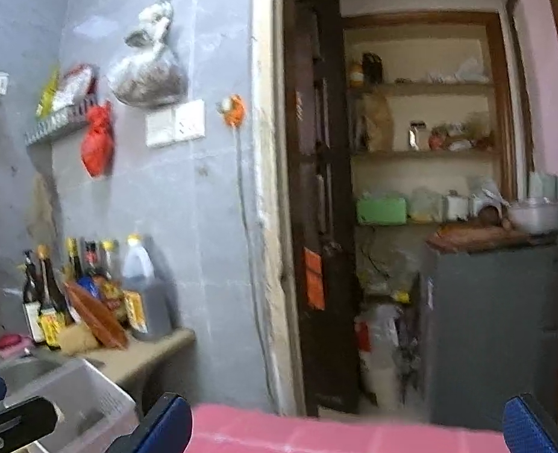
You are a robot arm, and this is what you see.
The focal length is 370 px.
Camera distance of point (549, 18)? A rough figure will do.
95 centimetres
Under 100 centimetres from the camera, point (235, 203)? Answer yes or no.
yes
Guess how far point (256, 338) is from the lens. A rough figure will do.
83 centimetres
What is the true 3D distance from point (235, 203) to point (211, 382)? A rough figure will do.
46 centimetres
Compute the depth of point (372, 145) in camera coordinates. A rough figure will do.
194 centimetres
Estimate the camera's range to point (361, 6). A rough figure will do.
183 centimetres
